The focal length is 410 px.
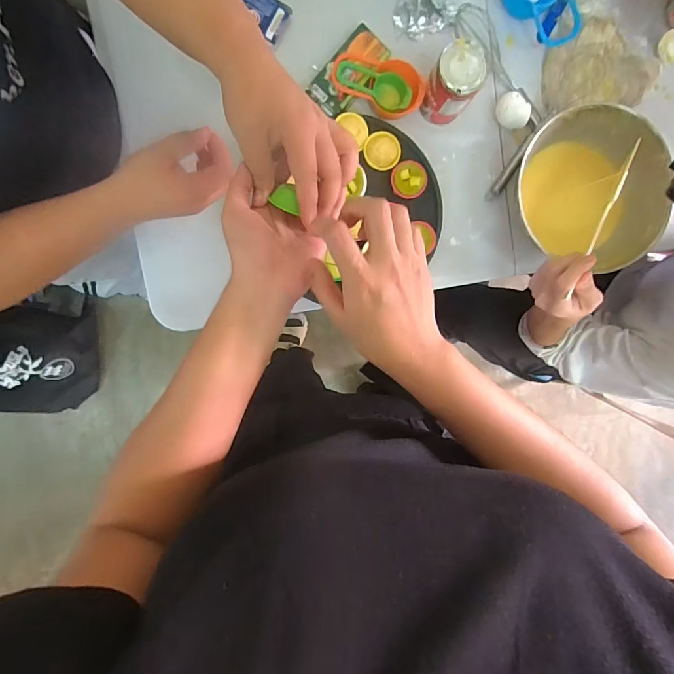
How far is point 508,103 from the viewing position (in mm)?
599

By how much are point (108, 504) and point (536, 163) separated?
70.0 centimetres

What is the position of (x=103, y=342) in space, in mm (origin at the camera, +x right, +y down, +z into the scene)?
(-691, 16, 1207)

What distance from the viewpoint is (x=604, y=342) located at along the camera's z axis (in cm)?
67.2

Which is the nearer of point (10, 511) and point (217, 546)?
point (217, 546)

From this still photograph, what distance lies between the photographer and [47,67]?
1.285 ft

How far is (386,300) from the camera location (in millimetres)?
298

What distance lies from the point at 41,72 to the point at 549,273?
586 mm

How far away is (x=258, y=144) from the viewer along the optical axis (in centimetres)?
32.8

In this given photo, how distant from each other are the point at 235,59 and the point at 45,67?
8.90 inches

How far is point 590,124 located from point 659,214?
175 millimetres

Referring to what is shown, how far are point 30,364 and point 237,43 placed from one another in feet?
3.41

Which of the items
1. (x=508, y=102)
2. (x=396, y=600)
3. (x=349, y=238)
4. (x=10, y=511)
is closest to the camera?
(x=396, y=600)

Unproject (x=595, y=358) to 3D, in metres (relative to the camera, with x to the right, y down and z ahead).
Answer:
(0.436, 0.037, 0.686)

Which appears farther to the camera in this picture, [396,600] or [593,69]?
[593,69]

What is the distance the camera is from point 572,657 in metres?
0.17

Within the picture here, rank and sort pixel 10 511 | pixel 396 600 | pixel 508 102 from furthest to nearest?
1. pixel 10 511
2. pixel 508 102
3. pixel 396 600

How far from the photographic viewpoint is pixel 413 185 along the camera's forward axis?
61.9 centimetres

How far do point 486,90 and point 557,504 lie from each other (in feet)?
2.07

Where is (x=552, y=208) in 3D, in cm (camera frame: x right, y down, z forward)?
(34.0, -20.3, 64.3)

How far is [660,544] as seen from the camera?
0.31 metres

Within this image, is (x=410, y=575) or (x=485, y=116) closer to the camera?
(x=410, y=575)

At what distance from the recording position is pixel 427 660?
158mm
